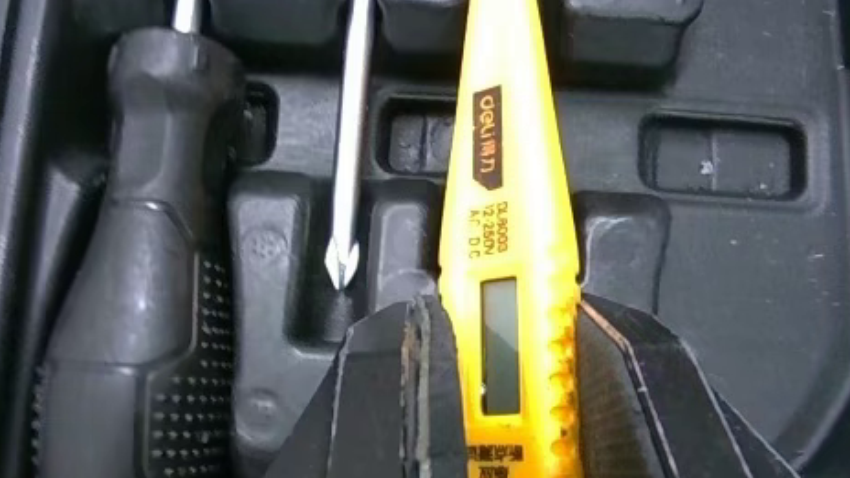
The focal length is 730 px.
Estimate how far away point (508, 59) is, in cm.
10.3
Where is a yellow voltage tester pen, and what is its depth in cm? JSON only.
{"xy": [506, 235], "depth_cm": 9.6}
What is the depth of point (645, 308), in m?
0.108
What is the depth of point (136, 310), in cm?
9.5
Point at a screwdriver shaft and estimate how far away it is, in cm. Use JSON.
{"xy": [359, 28], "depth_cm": 11.2}
